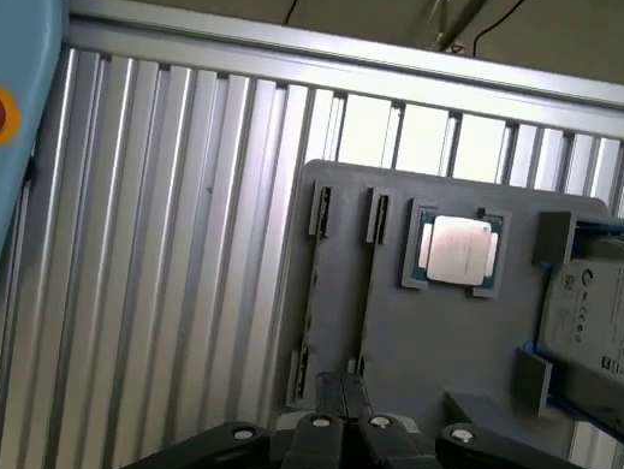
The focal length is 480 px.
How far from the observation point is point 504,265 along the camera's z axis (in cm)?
32.0

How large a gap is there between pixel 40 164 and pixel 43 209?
0.031m

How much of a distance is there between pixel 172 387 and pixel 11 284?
13.2 cm

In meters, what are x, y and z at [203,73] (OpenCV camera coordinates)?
(-0.073, -0.108, 0.319)

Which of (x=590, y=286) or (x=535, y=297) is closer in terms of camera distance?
(x=590, y=286)

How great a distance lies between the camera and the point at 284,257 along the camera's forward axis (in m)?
0.324

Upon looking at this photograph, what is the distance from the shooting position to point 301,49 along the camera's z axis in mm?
319

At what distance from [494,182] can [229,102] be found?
188mm

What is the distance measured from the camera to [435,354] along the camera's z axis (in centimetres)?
32.0

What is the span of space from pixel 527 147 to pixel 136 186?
0.268m

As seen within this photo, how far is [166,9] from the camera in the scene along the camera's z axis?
0.315 metres

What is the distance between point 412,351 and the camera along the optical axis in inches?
12.58

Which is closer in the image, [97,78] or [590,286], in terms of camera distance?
[590,286]

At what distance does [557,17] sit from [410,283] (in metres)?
1.177

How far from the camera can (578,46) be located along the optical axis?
1.191m

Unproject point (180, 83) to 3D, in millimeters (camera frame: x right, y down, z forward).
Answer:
(-88, -101, 318)

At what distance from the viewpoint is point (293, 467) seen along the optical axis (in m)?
0.086

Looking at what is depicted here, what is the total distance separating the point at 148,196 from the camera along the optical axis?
0.323m

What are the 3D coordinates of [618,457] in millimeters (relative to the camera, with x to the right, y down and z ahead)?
(219, 159, 335)

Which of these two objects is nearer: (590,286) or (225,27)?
(590,286)

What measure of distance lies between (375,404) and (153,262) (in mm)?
180
